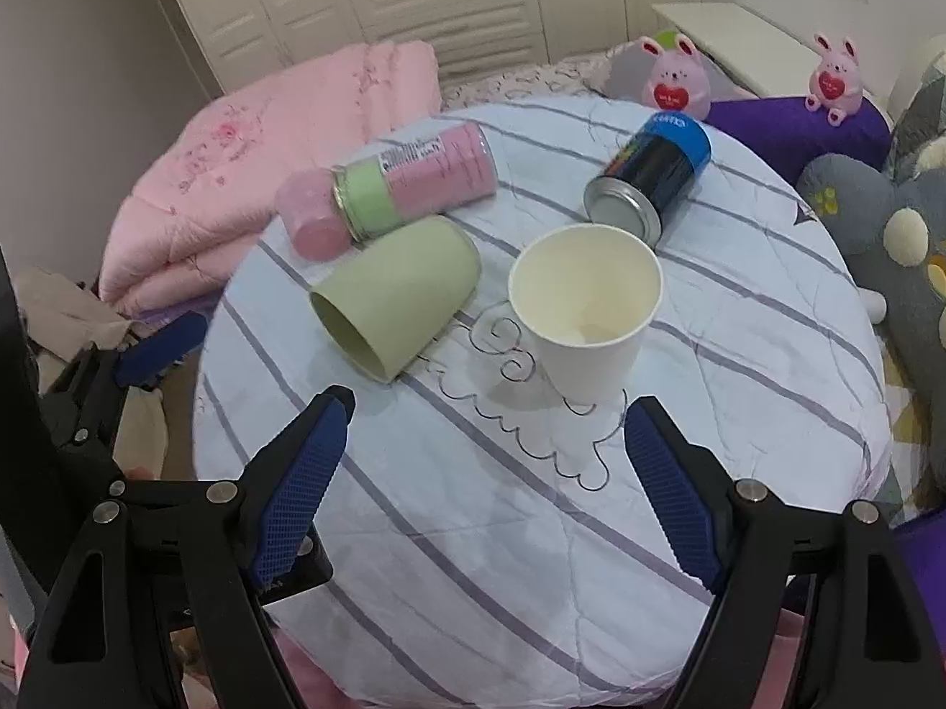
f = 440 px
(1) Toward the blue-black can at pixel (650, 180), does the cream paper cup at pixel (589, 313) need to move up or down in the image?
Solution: up
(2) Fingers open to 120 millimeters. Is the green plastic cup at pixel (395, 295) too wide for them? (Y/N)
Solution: N
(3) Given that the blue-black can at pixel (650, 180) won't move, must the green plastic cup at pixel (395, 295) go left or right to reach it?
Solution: right
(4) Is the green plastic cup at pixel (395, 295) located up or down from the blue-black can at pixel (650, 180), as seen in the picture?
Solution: down
